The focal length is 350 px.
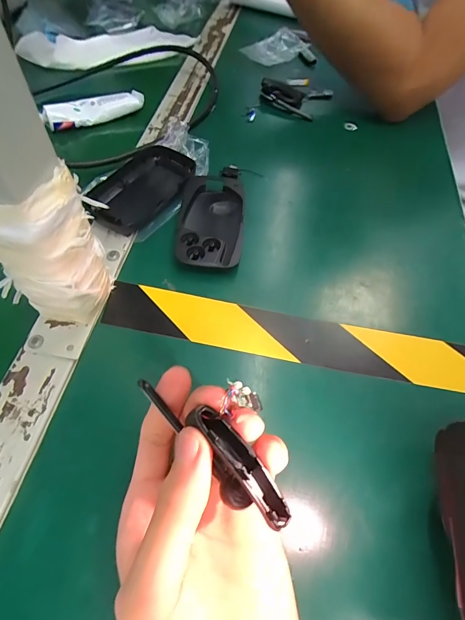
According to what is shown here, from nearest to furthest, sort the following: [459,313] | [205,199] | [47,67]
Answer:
[205,199] < [47,67] < [459,313]

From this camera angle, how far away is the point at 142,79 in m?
0.498

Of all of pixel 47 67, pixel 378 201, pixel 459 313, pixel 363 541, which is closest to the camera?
pixel 363 541

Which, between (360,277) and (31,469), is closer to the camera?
(31,469)

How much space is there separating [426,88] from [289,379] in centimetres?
45.0

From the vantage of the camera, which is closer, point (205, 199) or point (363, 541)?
point (363, 541)

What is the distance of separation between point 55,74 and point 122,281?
384mm

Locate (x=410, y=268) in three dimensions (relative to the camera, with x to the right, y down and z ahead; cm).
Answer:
(33.0, -7.7, 64.0)

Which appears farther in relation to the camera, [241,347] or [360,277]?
[360,277]

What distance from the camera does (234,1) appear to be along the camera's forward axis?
1.942 ft

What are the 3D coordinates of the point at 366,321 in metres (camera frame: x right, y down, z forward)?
(0.287, 0.024, 0.741)

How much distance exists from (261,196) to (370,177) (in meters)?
0.183

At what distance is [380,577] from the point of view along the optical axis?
18.4 cm

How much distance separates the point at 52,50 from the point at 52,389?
47.1 centimetres

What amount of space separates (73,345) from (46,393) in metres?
0.036

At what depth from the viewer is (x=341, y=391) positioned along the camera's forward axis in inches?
9.24

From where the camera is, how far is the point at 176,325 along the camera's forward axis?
0.256 meters

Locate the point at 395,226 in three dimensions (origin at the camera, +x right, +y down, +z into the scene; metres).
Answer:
(0.273, -0.140, 0.577)

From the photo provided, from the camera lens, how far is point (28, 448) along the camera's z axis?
206 mm

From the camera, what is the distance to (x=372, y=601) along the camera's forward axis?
17.9 centimetres

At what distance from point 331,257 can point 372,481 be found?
52.2cm

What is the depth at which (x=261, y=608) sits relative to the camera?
0.484 feet

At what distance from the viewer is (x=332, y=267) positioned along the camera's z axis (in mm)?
692
